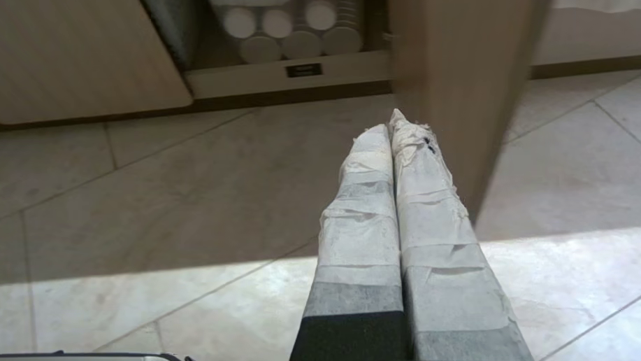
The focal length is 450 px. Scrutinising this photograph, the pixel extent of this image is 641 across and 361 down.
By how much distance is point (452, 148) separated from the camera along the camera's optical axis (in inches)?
19.99

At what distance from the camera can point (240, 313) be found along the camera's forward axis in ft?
2.447

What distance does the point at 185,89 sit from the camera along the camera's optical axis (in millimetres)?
893

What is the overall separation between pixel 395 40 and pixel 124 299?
629mm

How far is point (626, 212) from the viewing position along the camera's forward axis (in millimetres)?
745

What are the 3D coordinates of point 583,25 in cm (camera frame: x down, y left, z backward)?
(-29.0, -49.2, -79.3)

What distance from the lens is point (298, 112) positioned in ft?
3.115

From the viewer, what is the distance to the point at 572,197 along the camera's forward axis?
0.773 meters

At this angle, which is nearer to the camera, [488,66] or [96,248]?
[488,66]

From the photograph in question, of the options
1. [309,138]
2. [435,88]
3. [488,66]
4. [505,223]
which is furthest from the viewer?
[309,138]

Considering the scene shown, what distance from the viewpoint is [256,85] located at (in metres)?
0.916

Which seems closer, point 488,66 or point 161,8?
point 488,66

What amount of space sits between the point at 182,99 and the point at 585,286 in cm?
80.3

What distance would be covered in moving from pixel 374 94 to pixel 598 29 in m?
0.448

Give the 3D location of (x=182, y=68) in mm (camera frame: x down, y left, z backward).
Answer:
(-229, 280, -930)

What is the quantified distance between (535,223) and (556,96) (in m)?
0.310

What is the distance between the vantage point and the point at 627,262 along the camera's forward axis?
0.700 m

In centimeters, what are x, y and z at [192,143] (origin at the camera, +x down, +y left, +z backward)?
(-7.8, 26.1, -94.6)

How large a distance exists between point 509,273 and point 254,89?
592 mm

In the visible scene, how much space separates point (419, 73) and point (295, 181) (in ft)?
1.127

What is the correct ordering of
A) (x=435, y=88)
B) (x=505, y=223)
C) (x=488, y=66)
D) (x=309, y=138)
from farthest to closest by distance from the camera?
(x=309, y=138), (x=505, y=223), (x=435, y=88), (x=488, y=66)

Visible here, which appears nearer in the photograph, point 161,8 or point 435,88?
point 435,88

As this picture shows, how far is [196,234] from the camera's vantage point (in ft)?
2.736
